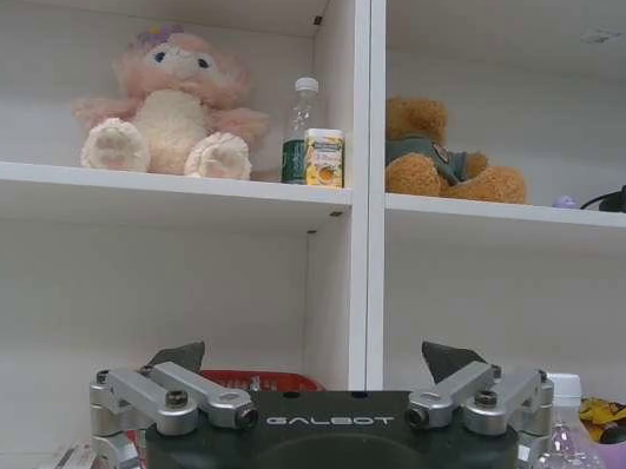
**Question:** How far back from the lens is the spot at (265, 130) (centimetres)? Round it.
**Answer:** I'd say 64 cm.

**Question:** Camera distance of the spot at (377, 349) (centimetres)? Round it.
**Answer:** Somewhere near 50 cm.

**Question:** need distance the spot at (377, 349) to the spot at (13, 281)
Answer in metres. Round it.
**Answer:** Roughly 0.52 m in a straight line.

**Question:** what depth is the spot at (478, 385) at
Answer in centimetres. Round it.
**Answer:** About 14 cm.

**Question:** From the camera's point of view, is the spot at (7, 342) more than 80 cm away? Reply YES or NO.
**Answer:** NO

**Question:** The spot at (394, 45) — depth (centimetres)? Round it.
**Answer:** The camera is 81 cm from the spot at (394, 45).

